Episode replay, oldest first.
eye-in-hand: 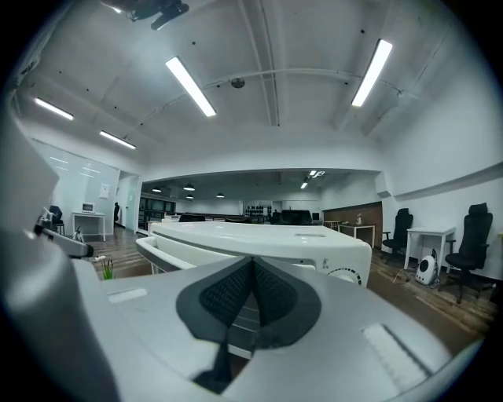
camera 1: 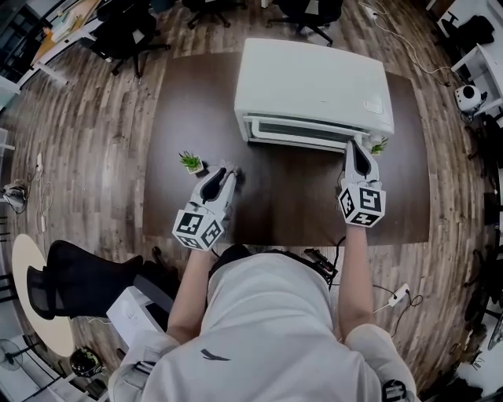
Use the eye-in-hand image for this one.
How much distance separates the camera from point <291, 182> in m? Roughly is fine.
Close to 4.3 metres.
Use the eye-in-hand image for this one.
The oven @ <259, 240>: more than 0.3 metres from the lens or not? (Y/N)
N.
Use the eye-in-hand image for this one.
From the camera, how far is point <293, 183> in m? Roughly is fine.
It's 4.3 metres away.
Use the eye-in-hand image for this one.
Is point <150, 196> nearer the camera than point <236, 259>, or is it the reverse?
It's point <236, 259>.
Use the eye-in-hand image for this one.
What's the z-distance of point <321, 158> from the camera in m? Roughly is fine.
Estimated at 2.4 metres.
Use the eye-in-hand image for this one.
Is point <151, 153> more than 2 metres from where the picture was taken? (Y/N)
Y.
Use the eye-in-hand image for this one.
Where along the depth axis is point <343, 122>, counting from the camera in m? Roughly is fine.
I'd estimate 1.9 metres.
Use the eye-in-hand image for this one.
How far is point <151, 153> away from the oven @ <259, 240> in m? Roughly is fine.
5.7 metres or so.
